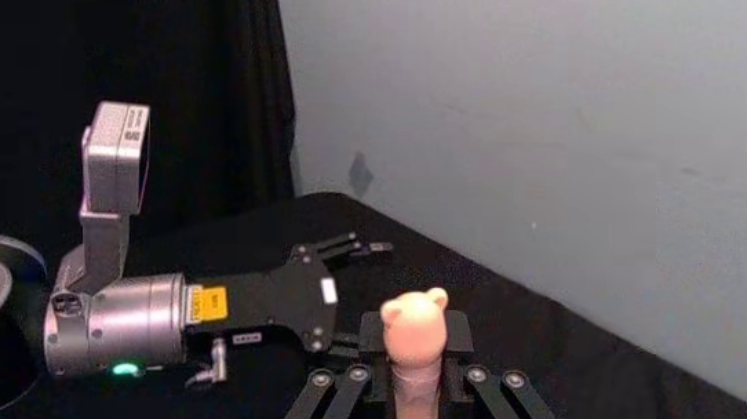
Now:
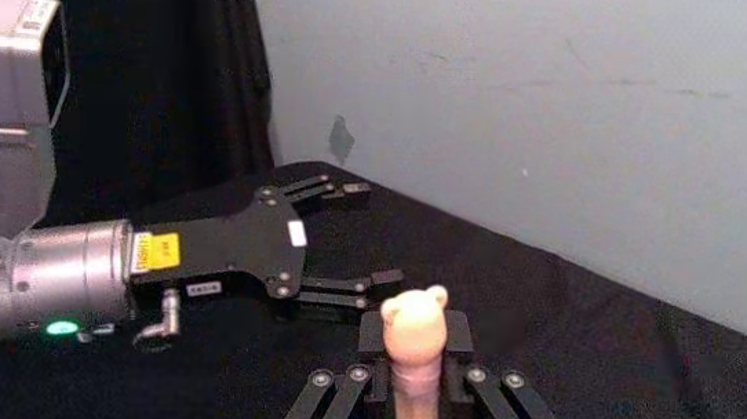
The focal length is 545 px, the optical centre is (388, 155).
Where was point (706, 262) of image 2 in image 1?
[697, 324]
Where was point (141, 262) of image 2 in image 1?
[194, 314]
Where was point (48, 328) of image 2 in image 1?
[114, 369]
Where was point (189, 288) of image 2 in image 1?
[234, 338]
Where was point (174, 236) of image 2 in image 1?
[222, 290]
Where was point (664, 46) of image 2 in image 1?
[665, 126]
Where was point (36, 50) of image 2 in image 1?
[136, 157]
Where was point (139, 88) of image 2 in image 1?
[172, 116]
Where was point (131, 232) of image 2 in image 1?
[185, 284]
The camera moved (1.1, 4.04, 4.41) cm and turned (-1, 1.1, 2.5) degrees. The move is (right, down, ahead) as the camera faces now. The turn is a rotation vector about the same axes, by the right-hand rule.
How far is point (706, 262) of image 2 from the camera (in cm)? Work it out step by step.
Match in image 1: (697, 324)
Lens distortion: small
Corrected for the turn = (697, 324) rotated by (1, -1.1, -2.5) degrees = (689, 299)
Shift in y = 299 - 262 = 37 px
Pixels from centre = 299 - 155 = 144 px
Depth = (focal length * move down - pixels from centre * move ahead) / shift = (545 * 4.04 - 144 * 4.41) / 37 = (2201.8 - 635.04) / 37 = 1566.76 / 37 = 42.3 cm
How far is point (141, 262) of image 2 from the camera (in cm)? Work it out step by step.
Match in image 1: (194, 314)
Lens distortion: small
Corrected for the turn = (194, 314) rotated by (1, -1.1, -2.5) degrees = (190, 313)
Shift in y = 313 - 262 = 51 px
Pixels from centre = 313 - 155 = 158 px
Depth = (focal length * move down - pixels from centre * move ahead) / shift = (545 * 4.04 - 158 * 4.41) / 51 = (2201.8 - 696.78) / 51 = 1505.02 / 51 = 29.5 cm
